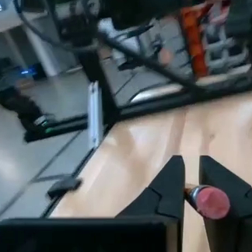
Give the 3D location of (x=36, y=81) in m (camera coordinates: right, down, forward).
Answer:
(-1.712, -0.880, 5.226)

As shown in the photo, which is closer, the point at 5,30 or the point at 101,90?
the point at 101,90

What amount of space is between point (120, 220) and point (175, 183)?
43 mm

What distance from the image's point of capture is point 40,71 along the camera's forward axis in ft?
16.579

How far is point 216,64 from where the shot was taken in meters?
1.937

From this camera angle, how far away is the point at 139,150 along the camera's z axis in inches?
17.61

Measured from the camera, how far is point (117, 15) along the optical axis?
240 mm

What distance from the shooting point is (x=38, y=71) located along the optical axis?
505.4 centimetres

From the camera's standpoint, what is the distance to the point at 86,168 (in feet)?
1.532

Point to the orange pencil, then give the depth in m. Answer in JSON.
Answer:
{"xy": [208, 202], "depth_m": 0.061}

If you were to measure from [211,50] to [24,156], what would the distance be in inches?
90.37

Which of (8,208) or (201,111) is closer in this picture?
(201,111)

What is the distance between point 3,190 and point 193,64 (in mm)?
2066

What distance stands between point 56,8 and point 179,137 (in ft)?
0.907

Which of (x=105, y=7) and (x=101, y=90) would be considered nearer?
(x=105, y=7)

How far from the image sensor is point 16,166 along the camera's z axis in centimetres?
280.3

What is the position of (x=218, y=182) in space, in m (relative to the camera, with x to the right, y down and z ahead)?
(0.029, 0.017, 0.074)

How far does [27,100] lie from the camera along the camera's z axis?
69.2 cm
